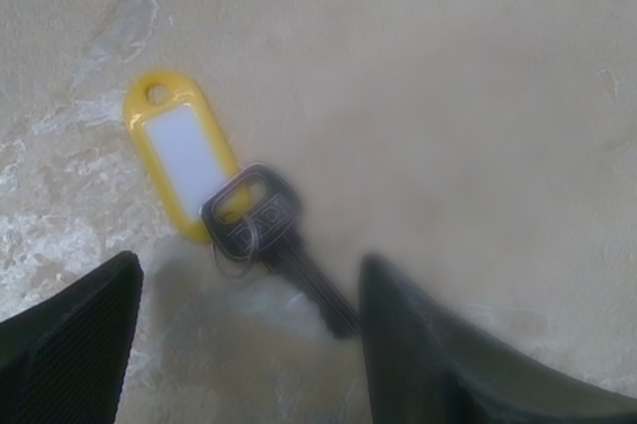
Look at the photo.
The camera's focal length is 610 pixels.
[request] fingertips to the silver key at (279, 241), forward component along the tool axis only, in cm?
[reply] 1.1 centimeters
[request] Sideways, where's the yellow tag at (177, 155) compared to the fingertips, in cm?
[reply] Left 2.0 centimeters
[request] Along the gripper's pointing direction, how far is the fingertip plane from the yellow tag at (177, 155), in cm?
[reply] 3.1 centimeters
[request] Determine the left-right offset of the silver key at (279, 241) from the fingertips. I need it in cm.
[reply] Right 0.7 centimeters
